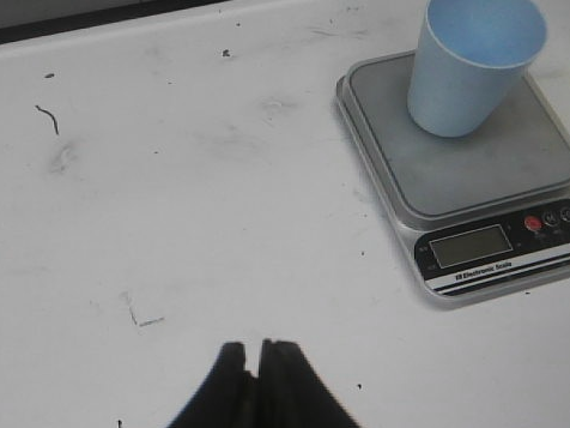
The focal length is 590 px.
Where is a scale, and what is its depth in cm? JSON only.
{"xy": [492, 211], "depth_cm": 41.1}
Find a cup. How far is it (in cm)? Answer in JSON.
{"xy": [481, 37], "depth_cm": 40.0}
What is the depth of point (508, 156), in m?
0.421
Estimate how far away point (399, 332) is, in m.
0.396
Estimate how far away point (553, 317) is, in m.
0.405
